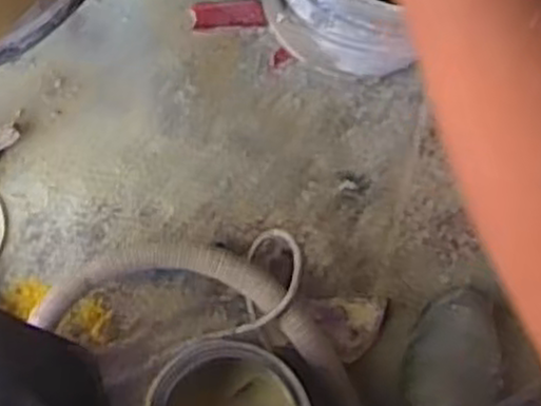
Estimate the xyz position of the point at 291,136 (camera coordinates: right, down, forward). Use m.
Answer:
(0.024, -0.079, 0.971)

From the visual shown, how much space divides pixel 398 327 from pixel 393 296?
34 millimetres

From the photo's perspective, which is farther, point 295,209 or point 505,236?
point 295,209

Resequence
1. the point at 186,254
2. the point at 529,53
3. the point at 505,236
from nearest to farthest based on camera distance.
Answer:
1. the point at 529,53
2. the point at 505,236
3. the point at 186,254

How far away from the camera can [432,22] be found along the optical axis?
354 mm

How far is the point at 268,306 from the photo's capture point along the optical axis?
87.7 cm

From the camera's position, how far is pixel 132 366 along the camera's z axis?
90.1 cm

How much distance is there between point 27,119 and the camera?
932 millimetres

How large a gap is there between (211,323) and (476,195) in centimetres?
59.3

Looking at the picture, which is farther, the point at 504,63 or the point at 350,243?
the point at 350,243

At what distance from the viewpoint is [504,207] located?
0.37 m

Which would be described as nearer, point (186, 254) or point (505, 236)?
point (505, 236)

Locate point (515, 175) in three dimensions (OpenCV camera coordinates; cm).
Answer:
(10.1, -1.2, 36.0)

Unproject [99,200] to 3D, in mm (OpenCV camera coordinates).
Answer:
(-199, -2, 937)

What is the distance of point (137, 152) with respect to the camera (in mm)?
949

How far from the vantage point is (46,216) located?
3.026 feet

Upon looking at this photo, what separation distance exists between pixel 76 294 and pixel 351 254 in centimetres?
31.5

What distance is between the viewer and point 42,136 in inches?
36.85

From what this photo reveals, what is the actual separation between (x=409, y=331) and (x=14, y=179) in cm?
48.0

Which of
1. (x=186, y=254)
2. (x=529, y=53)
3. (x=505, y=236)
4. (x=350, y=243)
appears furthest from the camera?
(x=350, y=243)

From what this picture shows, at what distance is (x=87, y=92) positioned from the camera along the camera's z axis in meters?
0.95

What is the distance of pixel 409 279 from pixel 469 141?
60.9 centimetres

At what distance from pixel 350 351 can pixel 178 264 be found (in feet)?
0.69
